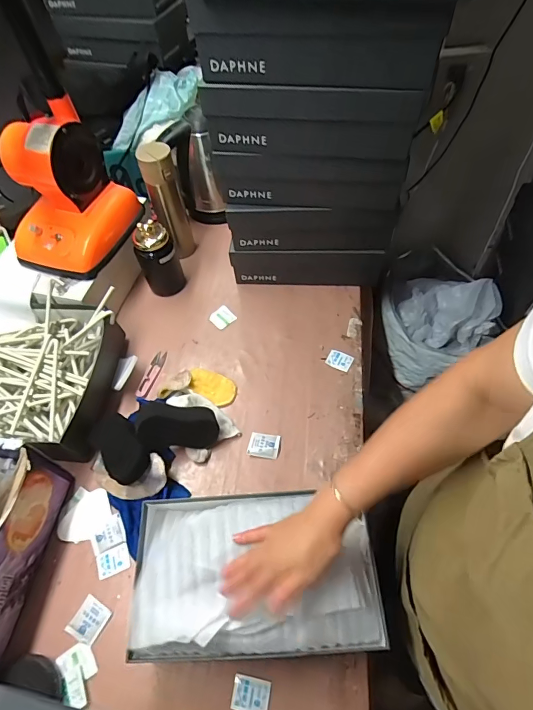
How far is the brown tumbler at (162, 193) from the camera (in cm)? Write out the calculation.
Opposite edges: (148, 142), (182, 259)
Physical span ≈ 25.0 cm
Span in pixels = √((182 − 148)² + (259 − 142)²) = 122 px
Focal length ≈ 400 px
Depth = focal length × physical span ÷ span in pixels = 400 × 25.0 ÷ 122 = 82.0 cm
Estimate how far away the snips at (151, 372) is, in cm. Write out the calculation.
Opposite edges: (163, 352), (139, 398)
Physical span ≈ 9.8 cm
Span in pixels = √((163 − 139)² + (398 − 352)²) = 52 px
Depth = focal length × physical span ÷ span in pixels = 400 × 9.8 ÷ 52 = 75.4 cm
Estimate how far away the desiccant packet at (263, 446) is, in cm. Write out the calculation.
Opposite edges: (248, 443), (280, 448)
Physical span ≈ 5.3 cm
Span in pixels = √((280 − 248)² + (448 − 443)²) = 32 px
Depth = focal length × physical span ÷ span in pixels = 400 × 5.3 ÷ 32 = 66.2 cm
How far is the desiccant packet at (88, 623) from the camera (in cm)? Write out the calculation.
Opposite edges: (102, 603), (76, 640)
Physical span ≈ 6.2 cm
Span in pixels = √((102 − 76)² + (640 − 603)²) = 45 px
Depth = focal length × physical span ÷ span in pixels = 400 × 6.2 ÷ 45 = 55.1 cm
